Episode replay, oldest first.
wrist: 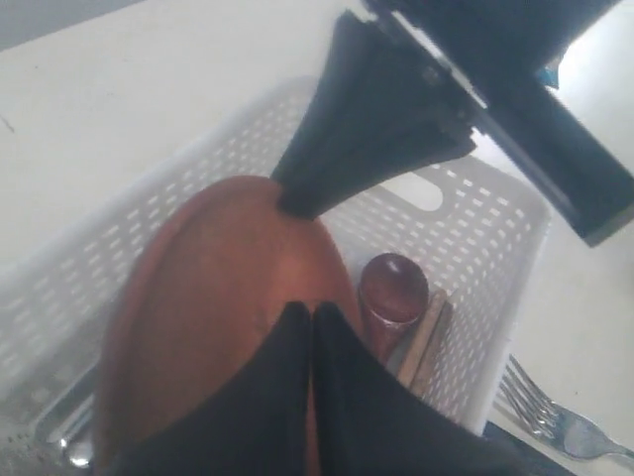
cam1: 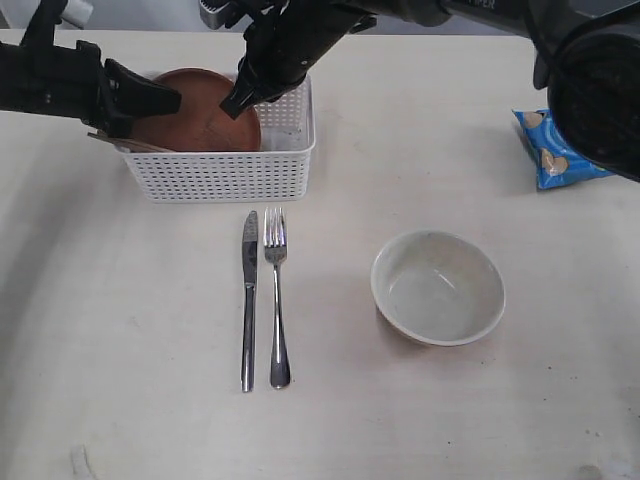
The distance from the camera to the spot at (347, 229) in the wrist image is 32 cm.
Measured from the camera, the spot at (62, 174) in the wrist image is 32 cm away.
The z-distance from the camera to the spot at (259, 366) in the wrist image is 8 cm.
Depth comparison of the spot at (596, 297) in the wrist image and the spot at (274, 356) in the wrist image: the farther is the spot at (596, 297) in the wrist image.
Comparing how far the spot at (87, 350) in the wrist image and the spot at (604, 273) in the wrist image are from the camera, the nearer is the spot at (87, 350) in the wrist image.
